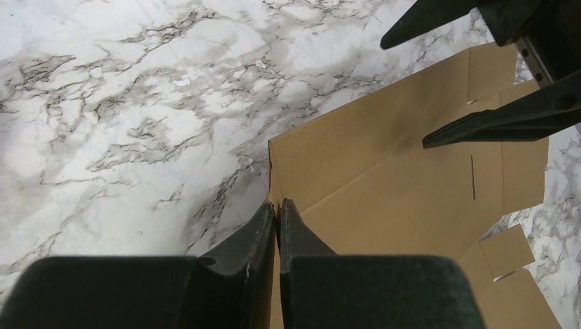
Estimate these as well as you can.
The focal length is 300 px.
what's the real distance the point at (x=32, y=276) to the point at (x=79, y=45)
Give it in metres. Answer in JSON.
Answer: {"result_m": 0.299}
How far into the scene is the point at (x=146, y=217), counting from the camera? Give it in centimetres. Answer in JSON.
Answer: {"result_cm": 24.7}
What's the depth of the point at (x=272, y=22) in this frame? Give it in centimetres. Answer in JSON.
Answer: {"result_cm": 34.3}
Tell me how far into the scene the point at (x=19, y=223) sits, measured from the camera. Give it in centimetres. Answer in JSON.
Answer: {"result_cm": 21.4}
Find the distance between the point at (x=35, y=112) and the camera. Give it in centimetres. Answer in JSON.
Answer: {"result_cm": 23.3}
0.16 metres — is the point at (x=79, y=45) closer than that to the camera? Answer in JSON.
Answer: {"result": false}
